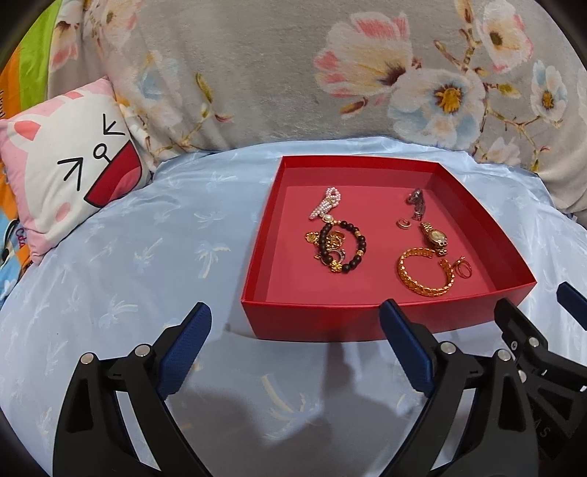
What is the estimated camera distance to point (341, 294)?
0.180 metres

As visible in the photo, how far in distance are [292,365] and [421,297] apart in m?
0.122

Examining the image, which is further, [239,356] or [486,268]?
[486,268]

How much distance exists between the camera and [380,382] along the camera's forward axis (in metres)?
0.118

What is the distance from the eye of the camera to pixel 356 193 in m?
0.302

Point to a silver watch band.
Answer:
(416,202)

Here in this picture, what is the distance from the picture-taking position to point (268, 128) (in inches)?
16.25

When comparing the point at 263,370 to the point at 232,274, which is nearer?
the point at 263,370

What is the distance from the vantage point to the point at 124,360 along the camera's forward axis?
0.174 ft

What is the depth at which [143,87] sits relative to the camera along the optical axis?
33.0 centimetres

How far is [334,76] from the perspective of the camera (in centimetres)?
31.8

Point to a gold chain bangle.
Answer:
(426, 275)

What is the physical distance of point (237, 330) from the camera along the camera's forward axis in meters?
0.157

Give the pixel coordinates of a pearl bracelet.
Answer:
[325, 206]

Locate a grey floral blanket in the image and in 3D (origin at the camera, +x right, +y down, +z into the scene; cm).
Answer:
[294, 92], at (0.1, -26.8, 35.2)

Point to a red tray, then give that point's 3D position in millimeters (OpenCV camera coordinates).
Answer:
(316,323), at (13, 51, 128)

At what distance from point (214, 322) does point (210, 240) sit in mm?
109

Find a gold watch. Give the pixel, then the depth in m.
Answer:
(435, 235), 0.209 m

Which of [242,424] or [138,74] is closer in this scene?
[242,424]

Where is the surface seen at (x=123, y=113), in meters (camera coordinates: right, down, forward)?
(-0.430, -0.313, 0.380)

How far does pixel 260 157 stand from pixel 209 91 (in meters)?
0.178

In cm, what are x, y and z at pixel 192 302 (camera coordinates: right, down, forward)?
(-8.8, 5.6, 17.7)

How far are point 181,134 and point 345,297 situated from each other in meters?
0.480
